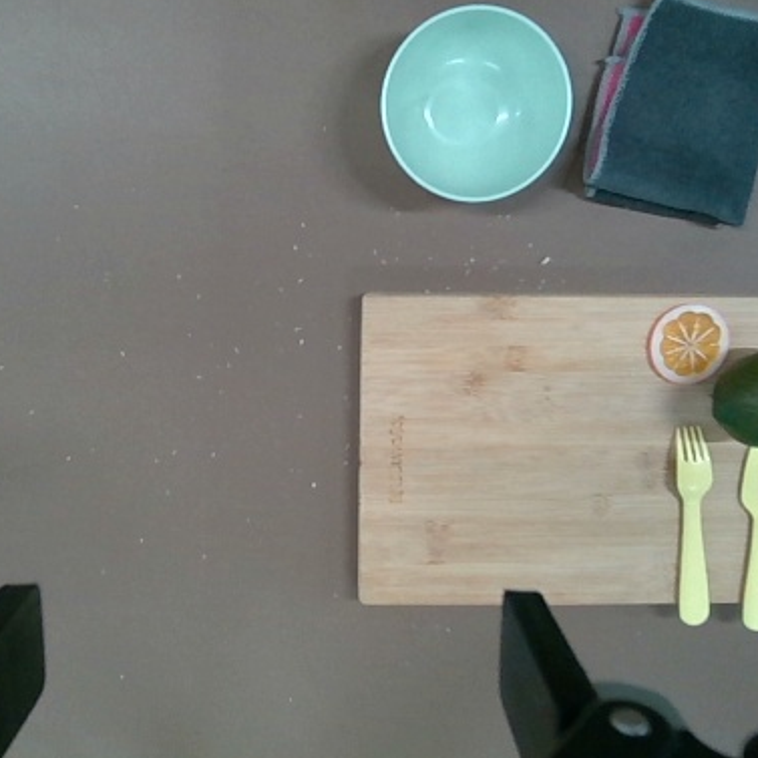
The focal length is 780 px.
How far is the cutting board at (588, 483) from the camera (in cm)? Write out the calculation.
True size ≈ 23.3 cm
Endpoints: (588, 601), (590, 297)
Apparent size = √((590 - 588)² + (601 - 297)²) = 304 px
Distance from the camera = focal length × true size / apparent size = 780 × 23.3 / 304 = 59.8 cm
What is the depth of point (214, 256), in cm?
55.7
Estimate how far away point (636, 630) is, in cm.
61.1
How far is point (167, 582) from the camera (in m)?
0.604
